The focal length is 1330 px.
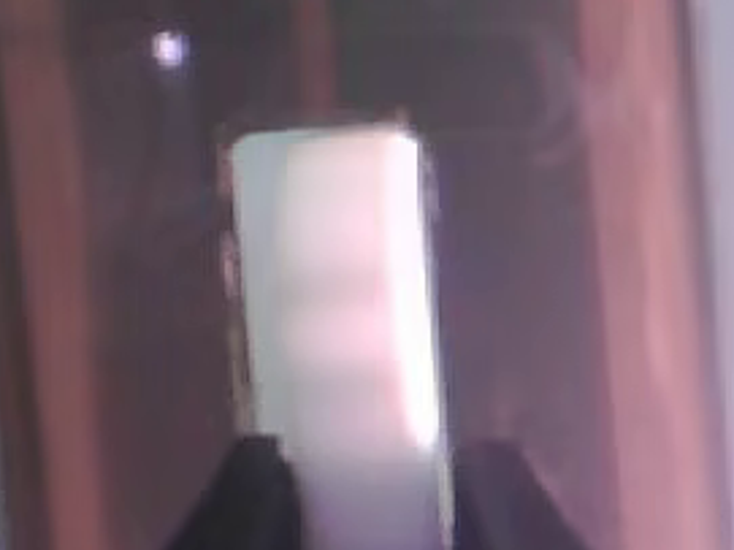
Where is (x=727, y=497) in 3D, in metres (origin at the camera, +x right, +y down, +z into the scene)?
(0.038, 0.023, 0.145)

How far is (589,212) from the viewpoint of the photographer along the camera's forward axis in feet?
0.465

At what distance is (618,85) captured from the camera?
0.139 meters

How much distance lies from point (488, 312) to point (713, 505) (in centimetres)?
3.1

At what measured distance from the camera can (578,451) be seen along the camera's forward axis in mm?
146

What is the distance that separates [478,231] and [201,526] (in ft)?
0.180

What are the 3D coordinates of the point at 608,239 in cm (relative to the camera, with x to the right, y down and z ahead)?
(2.6, -0.4, 14.2)

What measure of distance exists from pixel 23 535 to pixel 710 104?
3.47 inches

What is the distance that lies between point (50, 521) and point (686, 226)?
0.250ft

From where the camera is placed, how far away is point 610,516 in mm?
146

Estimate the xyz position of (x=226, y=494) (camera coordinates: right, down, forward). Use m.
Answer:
(-0.011, 0.017, 0.103)

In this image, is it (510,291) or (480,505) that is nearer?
(480,505)

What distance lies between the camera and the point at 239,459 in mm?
111

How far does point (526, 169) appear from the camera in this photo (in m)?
0.141

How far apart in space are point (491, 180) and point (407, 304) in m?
0.038

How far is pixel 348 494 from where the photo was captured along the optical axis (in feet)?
0.352

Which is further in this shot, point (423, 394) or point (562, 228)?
point (562, 228)

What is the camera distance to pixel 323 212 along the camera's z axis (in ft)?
0.352

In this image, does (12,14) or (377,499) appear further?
(12,14)

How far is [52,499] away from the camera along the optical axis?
0.150m

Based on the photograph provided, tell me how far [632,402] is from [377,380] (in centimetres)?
4.7
